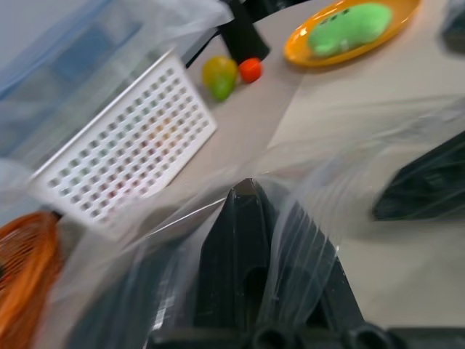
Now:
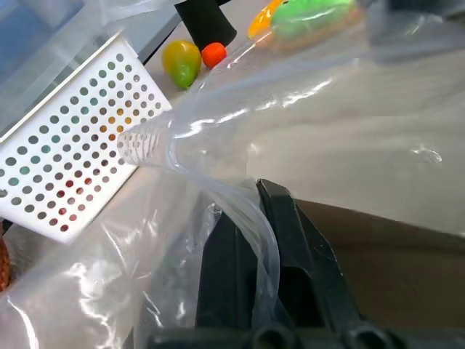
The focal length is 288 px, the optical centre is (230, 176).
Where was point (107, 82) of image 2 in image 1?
[158, 94]
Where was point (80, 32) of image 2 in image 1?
[137, 49]
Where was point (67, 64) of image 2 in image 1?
[125, 78]
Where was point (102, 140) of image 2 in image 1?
[150, 147]
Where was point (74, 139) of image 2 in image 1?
[127, 145]
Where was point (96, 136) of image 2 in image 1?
[145, 142]
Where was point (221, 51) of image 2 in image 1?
[257, 66]
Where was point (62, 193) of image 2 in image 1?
[113, 193]
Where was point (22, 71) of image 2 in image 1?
[88, 84]
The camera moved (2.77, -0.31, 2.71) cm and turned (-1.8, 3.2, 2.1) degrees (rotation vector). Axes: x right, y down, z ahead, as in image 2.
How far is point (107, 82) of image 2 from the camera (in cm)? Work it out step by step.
Match in image 1: (158, 94)
Lens distortion: small
Corrected for the turn = (158, 94) rotated by (1.8, -3.2, -2.1) degrees = (137, 86)
Parallax in x = 137 - 107 = 30 px
Pixels from centre = 137 - 230 = -93 px
Depth = (focal length · move right - pixels from centre · move ahead) / parallax = (288 · 2.77 - (-93) · 2.71) / 30 = (797.76 - (-252.03)) / 30 = 1049.79 / 30 = 35.0 cm
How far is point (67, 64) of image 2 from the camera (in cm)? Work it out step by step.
Match in image 1: (125, 78)
Lens distortion: small
Corrected for the turn = (125, 78) rotated by (1.8, -3.2, -2.1) degrees = (101, 70)
Parallax in x = 101 - 67 = 34 px
Pixels from centre = 101 - 230 = -129 px
Depth = (focal length · move right - pixels from centre · move ahead) / parallax = (288 · 2.77 - (-129) · 2.71) / 34 = (797.76 - (-349.59)) / 34 = 1147.35 / 34 = 33.7 cm
